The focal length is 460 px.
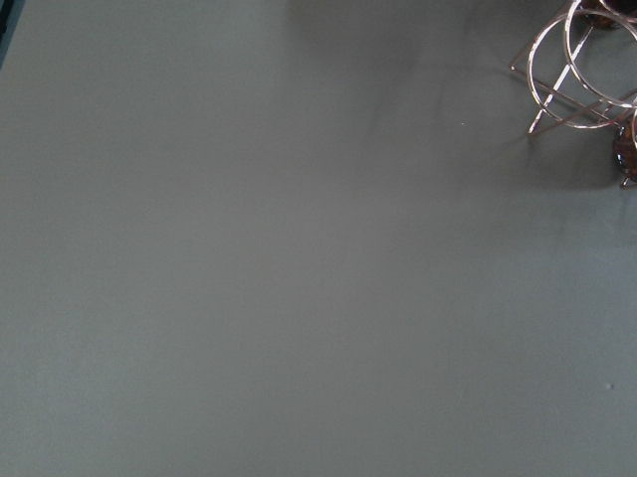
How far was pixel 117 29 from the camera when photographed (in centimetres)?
43.2

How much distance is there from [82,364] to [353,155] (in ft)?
1.049

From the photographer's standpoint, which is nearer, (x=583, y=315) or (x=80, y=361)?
(x=583, y=315)

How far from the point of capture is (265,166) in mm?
421

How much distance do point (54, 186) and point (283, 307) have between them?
245mm

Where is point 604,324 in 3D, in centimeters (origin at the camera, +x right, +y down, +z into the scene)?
(24.7, 7.2, 39.9)

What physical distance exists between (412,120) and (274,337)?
231 mm

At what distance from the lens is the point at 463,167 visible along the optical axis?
0.407m

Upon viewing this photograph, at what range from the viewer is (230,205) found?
1.389 ft

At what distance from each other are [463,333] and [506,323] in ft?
0.124

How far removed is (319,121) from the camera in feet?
1.368

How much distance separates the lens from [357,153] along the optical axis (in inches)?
16.32

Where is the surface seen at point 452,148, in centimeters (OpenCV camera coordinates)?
(11.7, -8.2, 40.8)

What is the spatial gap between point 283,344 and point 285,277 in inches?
2.38

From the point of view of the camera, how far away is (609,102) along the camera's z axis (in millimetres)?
397

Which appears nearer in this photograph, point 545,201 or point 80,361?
point 545,201

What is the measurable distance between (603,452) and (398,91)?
1.190ft

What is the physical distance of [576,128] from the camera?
1.310 ft

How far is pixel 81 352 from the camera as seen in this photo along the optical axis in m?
0.435

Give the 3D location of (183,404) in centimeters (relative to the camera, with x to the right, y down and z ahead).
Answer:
(-12.5, 15.2, 42.8)
